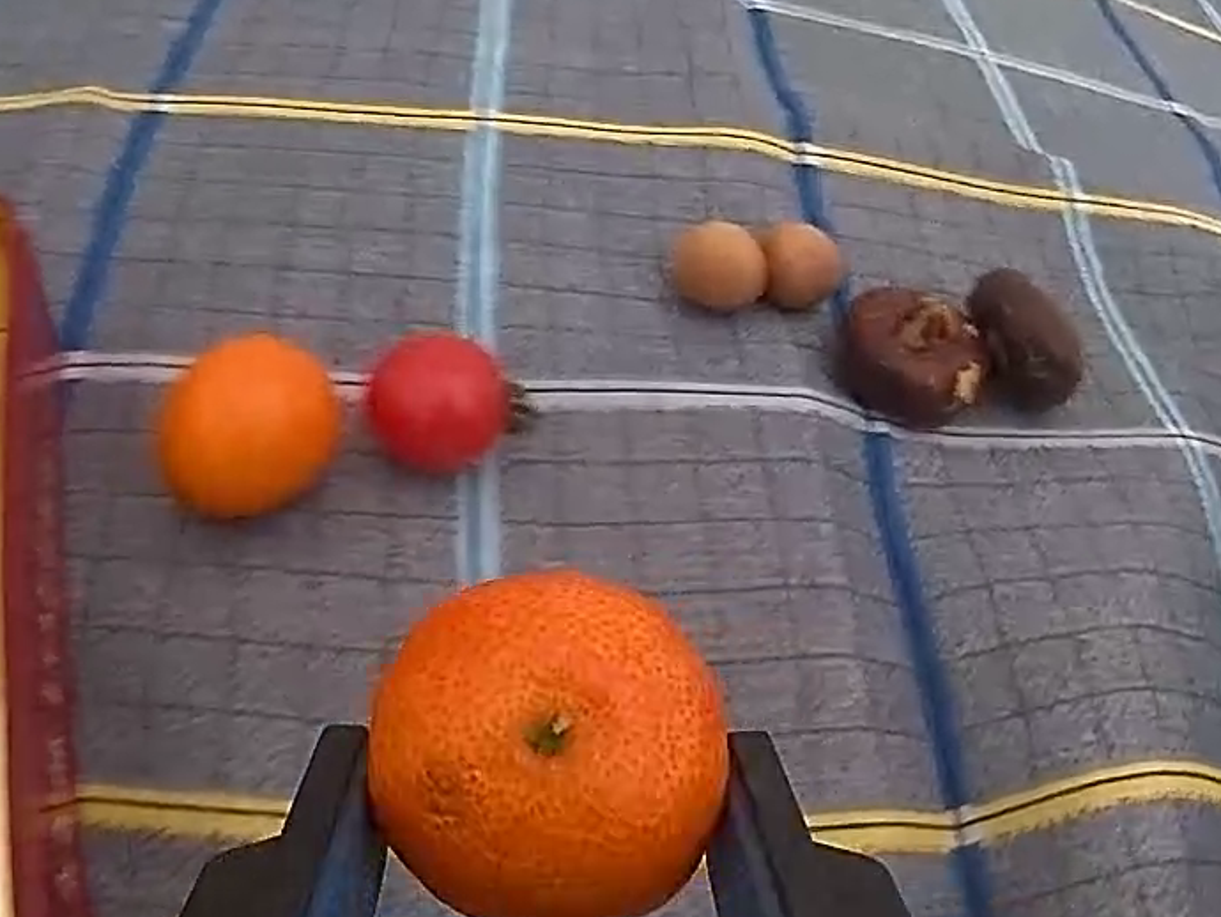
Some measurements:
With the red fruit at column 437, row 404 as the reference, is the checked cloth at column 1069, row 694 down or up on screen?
down
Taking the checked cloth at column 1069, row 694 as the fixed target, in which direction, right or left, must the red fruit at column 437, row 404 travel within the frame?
right
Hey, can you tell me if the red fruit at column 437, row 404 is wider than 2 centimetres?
Yes.
